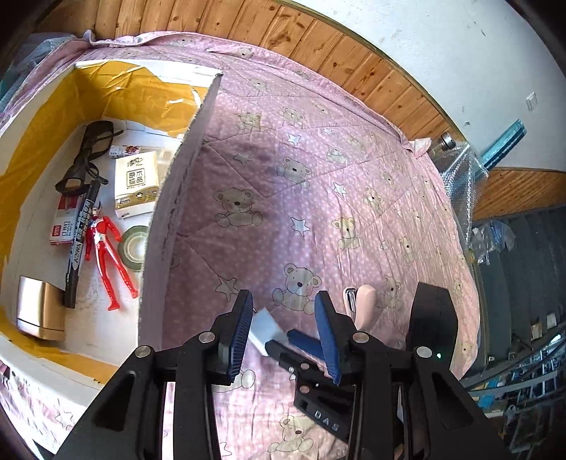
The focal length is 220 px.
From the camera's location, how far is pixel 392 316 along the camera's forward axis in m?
0.309

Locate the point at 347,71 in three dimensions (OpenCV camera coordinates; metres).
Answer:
(0.190, -0.496, 0.478)

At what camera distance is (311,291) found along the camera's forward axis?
0.867ft

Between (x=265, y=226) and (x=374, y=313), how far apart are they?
206 mm

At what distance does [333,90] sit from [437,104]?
0.403 m

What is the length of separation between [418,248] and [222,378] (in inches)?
19.23

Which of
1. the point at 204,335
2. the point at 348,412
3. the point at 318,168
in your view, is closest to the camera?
the point at 204,335

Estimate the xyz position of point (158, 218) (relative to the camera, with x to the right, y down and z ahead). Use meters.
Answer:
(-0.068, -0.012, 0.105)

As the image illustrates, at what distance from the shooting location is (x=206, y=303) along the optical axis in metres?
0.204

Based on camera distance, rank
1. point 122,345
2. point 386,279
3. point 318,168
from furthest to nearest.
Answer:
point 318,168 > point 386,279 > point 122,345

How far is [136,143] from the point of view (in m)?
0.229

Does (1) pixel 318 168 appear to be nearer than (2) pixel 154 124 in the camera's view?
No

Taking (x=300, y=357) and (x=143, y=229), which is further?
(x=143, y=229)

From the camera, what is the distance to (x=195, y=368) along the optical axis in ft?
0.197

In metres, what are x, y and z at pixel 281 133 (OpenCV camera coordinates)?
(-0.003, -0.195, 0.364)

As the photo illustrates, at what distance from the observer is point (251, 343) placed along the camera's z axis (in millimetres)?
206

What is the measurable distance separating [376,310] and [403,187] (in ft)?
1.219

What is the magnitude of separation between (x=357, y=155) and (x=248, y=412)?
518 mm

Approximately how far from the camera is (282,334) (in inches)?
8.06

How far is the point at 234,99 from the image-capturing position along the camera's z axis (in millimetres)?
343

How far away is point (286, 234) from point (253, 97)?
31.7 cm

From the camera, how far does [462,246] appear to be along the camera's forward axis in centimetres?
58.4

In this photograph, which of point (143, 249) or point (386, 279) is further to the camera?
point (386, 279)
